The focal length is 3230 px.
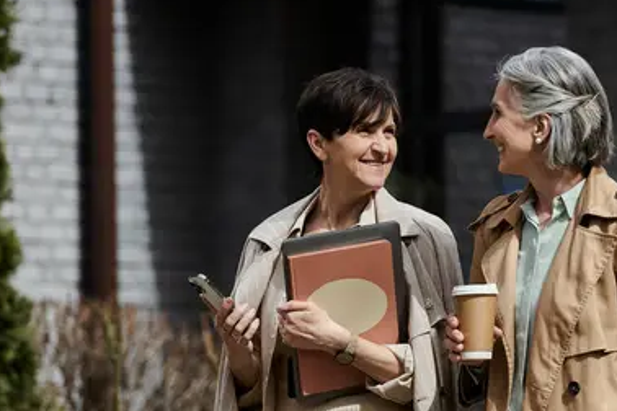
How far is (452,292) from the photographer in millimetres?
6964

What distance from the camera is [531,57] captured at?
7.01 m

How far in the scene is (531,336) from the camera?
22.7 feet

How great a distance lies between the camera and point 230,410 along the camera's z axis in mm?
7618

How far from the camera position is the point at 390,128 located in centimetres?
753

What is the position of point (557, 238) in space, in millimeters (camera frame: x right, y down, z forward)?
(543, 73, 7033)

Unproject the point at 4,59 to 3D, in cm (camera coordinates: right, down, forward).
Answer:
(-121, -58, 1284)

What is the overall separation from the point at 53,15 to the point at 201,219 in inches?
65.7

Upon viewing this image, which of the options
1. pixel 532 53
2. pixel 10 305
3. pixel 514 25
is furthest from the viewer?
pixel 514 25

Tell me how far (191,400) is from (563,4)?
302cm

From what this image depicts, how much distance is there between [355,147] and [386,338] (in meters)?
0.47

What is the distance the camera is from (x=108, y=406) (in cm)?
1520

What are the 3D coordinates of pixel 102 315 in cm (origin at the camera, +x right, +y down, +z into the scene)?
(-98, 52, 1533)

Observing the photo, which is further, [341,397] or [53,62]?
[53,62]

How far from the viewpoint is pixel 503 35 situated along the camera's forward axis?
57.1ft

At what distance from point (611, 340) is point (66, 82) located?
36.4ft

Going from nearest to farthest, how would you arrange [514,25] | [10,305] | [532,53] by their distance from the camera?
[532,53] → [10,305] → [514,25]

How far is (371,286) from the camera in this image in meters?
7.26

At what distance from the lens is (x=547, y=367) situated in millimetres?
6852

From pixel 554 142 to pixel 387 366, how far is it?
2.20ft

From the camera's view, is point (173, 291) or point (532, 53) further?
point (173, 291)

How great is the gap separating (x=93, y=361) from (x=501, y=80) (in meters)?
8.41
